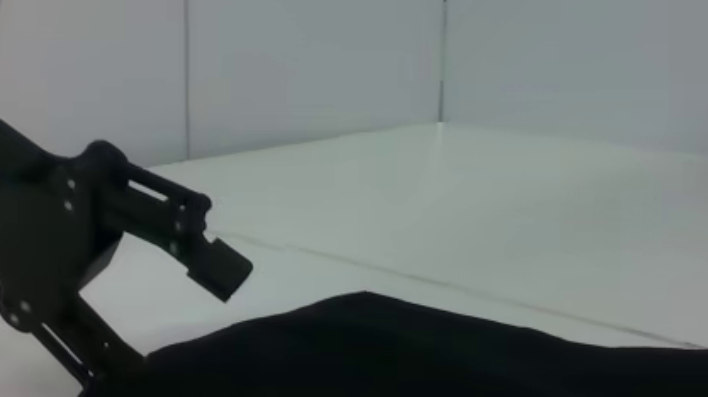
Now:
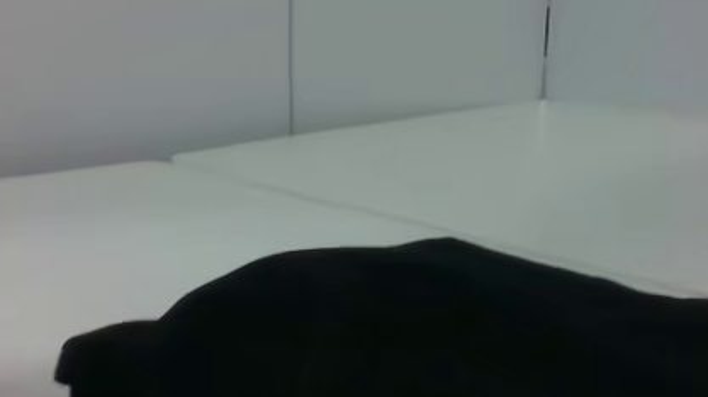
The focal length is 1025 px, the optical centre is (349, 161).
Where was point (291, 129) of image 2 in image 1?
[188, 153]
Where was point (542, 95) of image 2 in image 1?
[439, 117]
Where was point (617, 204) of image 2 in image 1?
[501, 222]
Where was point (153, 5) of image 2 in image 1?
[41, 30]
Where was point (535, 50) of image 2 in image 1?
[432, 69]
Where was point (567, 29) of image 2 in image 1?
[462, 49]
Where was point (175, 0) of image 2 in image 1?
[64, 24]
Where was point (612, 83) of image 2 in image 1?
[505, 101]
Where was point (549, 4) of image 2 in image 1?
[444, 24]
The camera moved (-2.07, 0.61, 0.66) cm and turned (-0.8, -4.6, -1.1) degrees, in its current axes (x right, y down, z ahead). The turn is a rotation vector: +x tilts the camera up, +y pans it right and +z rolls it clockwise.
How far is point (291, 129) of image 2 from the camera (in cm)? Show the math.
Same point in image 1: (188, 153)
Lens distortion: small
Without the rotation = (188, 153) rotated by (0.8, 4.6, 1.1) degrees = (272, 137)
Shift in x = 272 - 291 = -19 px
Pixels from centre = 272 - 349 = -77 px
Depth = (focal length * move right - pixels from centre * move ahead) / shift = (1025 * (-2.07) - (-77) * 0.66) / (-19) = (-2121.75 - (-50.82)) / (-19) = -2070.93 / (-19) = 109.0 cm
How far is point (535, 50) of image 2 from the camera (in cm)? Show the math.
Same point in image 1: (432, 69)
Lens distortion: small
Without the rotation = (432, 69) rotated by (0.8, 4.6, 1.1) degrees = (518, 56)
Shift in x = 518 - 535 = -17 px
Pixels from centre = 518 - 349 = 169 px
Depth = (focal length * move right - pixels from centre * move ahead) / shift = (1025 * (-2.07) - 169 * 0.66) / (-17) = (-2121.75 - 111.54) / (-17) = -2233.29 / (-17) = 131.4 cm
